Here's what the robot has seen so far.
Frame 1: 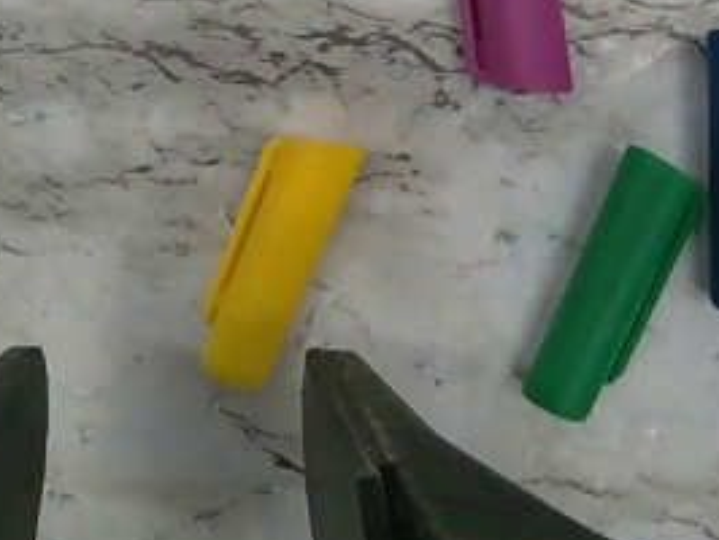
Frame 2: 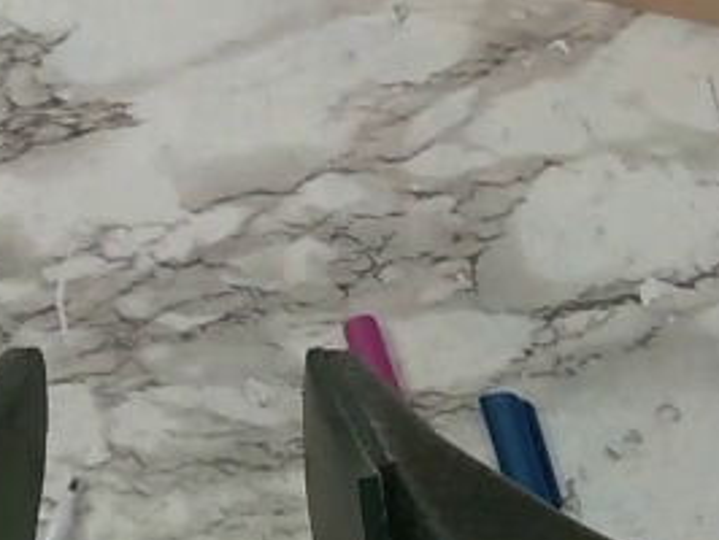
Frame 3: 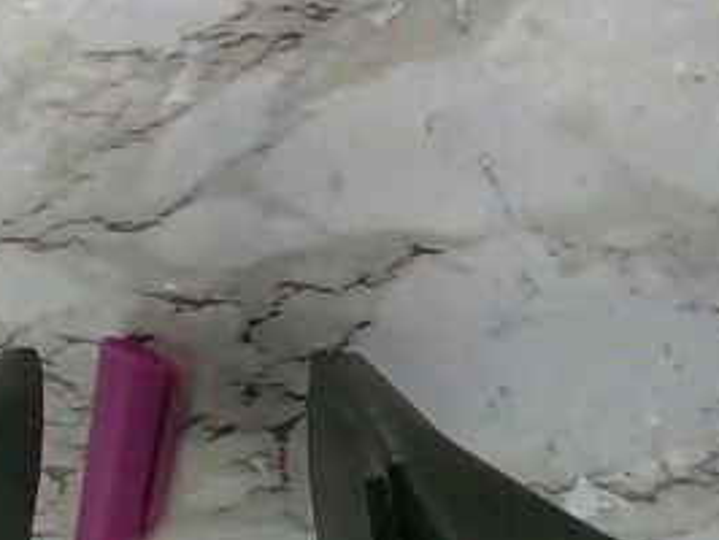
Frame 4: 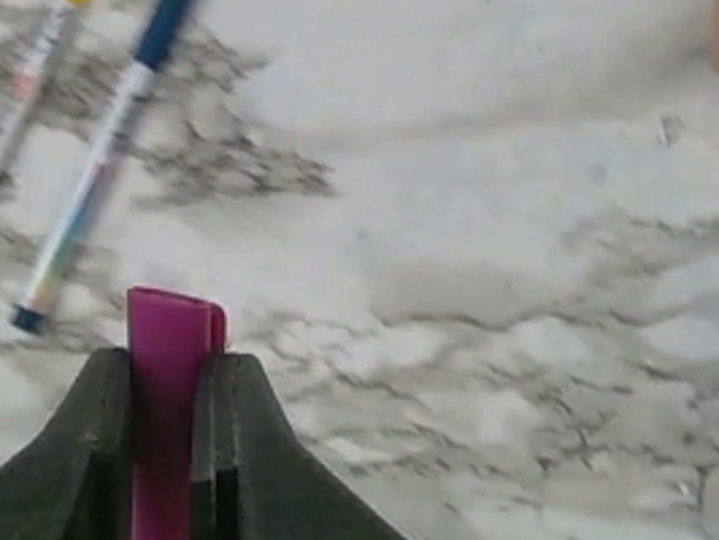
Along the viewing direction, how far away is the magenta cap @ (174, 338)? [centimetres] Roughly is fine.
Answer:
About 14 cm
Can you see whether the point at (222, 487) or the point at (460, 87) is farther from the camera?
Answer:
The point at (460, 87)
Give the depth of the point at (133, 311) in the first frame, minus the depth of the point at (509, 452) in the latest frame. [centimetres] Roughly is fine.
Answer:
-14 cm
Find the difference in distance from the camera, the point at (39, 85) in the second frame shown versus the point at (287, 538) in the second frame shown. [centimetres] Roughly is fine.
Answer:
About 9 cm
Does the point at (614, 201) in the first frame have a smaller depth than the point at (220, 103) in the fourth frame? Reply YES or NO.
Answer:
YES
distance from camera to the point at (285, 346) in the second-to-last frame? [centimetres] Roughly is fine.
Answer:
About 18 cm
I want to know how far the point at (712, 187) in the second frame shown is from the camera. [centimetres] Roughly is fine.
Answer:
About 33 cm
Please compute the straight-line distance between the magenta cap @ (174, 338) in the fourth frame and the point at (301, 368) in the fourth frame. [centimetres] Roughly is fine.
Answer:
About 20 cm
